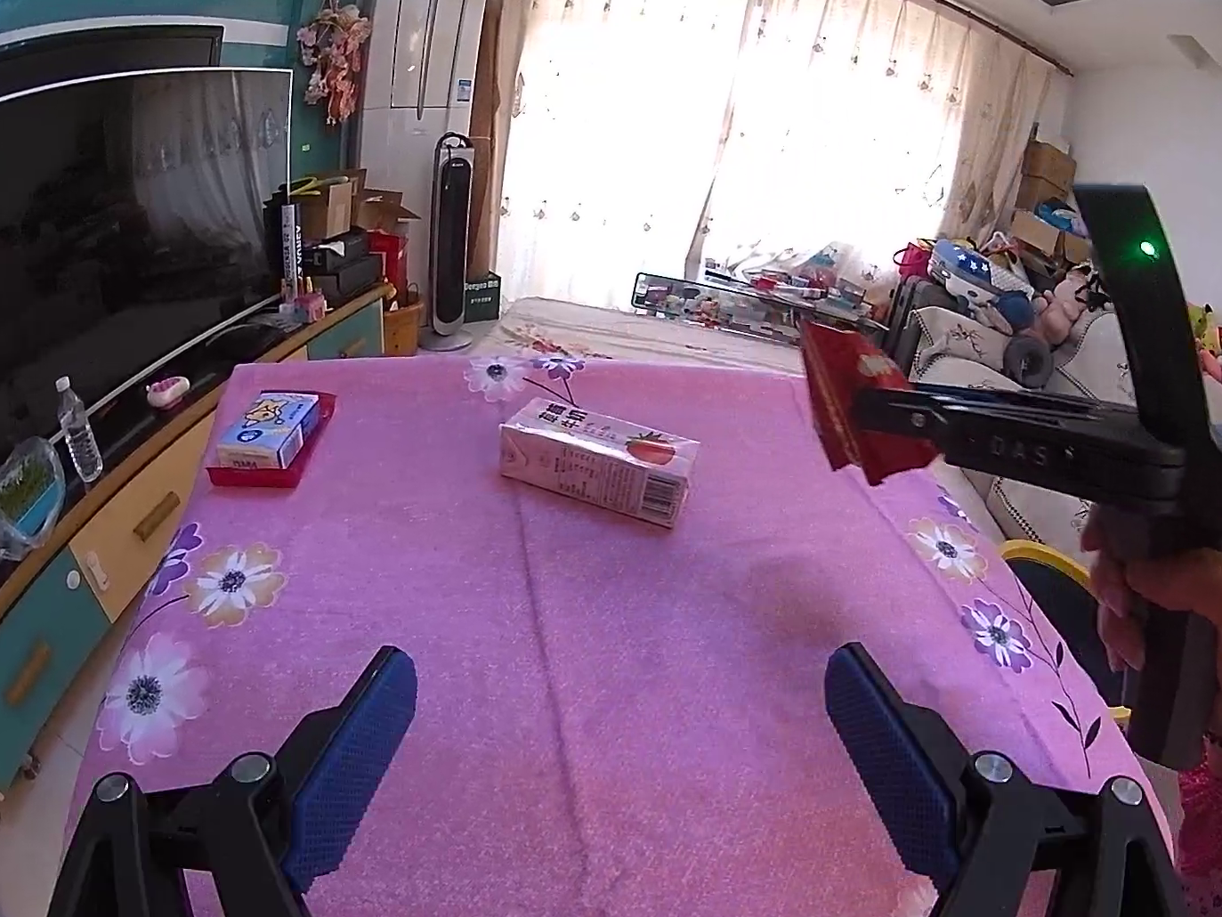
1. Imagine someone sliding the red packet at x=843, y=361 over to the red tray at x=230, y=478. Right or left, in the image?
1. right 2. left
2
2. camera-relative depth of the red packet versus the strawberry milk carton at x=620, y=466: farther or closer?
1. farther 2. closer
2
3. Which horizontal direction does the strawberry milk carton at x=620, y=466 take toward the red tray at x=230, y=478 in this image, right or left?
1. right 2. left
2
